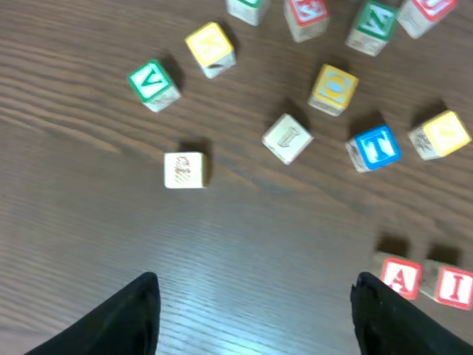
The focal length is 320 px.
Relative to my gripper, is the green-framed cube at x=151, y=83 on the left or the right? Left
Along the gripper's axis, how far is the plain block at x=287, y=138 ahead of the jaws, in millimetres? 187 mm
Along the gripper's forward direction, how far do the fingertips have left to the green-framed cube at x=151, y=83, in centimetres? 21.2 cm
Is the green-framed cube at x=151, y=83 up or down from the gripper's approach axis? Up
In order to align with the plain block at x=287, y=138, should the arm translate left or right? Right
